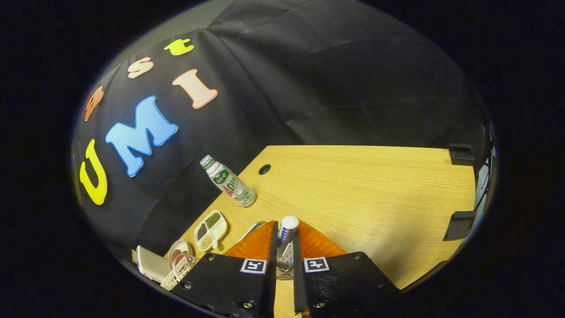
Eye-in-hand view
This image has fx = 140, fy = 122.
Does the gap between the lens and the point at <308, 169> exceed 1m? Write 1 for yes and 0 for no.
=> 0
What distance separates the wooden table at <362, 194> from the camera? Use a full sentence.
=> The camera sees the wooden table at <362, 194> at a depth of 0.265m.
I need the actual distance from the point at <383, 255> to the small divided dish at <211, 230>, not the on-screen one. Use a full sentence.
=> A straight line from the point at <383, 255> to the small divided dish at <211, 230> would be 0.457m long.
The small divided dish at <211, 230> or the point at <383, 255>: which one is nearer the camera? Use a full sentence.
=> Between the small divided dish at <211, 230> and the point at <383, 255>, the one that comes first in depth is the point at <383, 255>.
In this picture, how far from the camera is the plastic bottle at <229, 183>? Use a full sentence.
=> Measured from the camera, the plastic bottle at <229, 183> is 0.353m away.
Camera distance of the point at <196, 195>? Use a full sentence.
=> The distance from the camera to the point at <196, 195> is 0.596m.
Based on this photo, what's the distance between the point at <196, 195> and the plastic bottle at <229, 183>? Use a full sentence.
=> From the point at <196, 195> to the plastic bottle at <229, 183> it is 0.399m.
